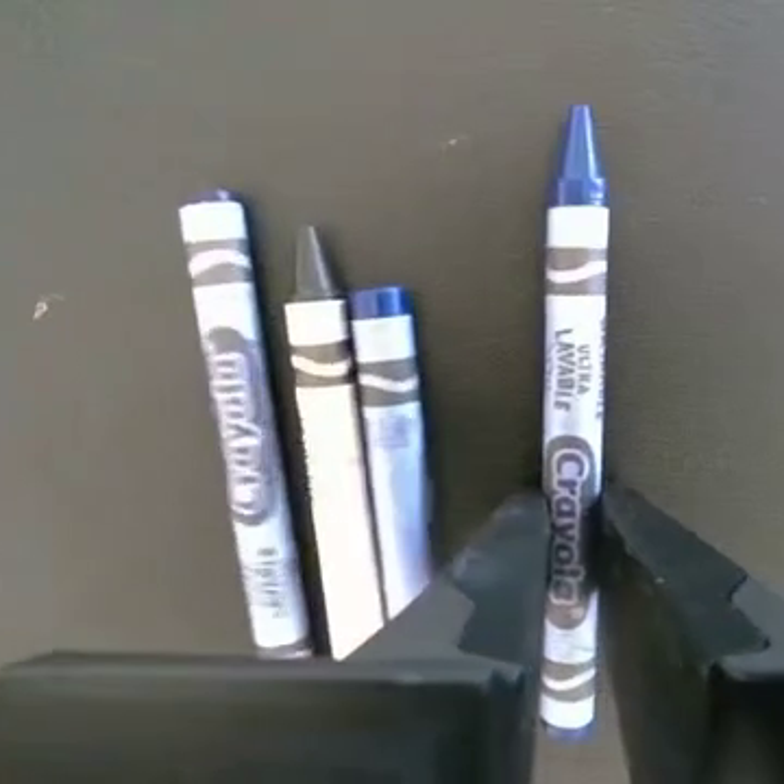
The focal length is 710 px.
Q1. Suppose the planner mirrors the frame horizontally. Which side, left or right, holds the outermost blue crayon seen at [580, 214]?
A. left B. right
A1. A. left

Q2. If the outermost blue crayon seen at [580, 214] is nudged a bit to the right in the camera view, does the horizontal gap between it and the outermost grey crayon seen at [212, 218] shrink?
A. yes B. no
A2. B. no

